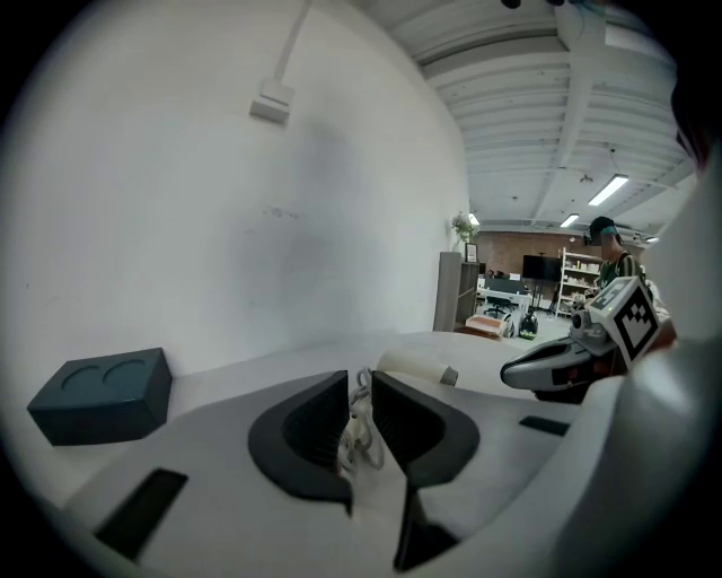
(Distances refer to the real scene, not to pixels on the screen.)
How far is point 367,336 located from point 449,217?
42.79 inches

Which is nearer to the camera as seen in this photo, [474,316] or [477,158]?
[474,316]

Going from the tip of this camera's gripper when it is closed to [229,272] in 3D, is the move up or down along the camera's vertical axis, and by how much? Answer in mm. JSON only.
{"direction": "up", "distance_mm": 86}

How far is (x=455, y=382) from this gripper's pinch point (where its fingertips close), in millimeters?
167

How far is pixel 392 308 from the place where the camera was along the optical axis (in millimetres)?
677

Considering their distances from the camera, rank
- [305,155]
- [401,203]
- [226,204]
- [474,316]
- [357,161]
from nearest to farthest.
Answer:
[226,204], [305,155], [357,161], [401,203], [474,316]

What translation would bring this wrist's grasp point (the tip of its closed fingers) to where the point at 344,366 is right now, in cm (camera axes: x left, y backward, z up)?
(4.0, -22.7, -10.7)

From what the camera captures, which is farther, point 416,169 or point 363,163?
point 416,169

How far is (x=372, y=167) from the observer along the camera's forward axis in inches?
19.73

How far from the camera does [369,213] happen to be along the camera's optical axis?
20.44 inches

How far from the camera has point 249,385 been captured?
248 mm

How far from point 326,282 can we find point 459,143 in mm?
2128

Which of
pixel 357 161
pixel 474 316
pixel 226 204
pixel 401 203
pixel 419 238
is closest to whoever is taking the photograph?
pixel 226 204

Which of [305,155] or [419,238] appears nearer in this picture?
[305,155]

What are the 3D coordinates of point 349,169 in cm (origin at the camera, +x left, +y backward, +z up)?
(3.2, -43.6, 34.9)

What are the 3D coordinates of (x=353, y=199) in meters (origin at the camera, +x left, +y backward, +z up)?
(0.019, -0.466, 0.266)

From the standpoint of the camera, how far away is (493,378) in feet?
0.89

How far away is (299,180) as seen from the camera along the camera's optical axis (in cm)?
34.4

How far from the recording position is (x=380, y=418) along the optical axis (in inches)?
3.26

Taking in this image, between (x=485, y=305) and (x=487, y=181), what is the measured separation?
2944mm

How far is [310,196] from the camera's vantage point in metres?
0.37

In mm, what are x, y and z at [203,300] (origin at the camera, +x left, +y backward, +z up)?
(288, -248, -21)

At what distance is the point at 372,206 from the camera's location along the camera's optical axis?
0.53 m

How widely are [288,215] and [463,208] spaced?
1638 millimetres

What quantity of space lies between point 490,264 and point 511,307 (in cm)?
127.1

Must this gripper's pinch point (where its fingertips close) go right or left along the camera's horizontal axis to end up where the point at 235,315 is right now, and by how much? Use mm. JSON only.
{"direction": "left", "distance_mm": 257}

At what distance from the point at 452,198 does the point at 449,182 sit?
127 millimetres
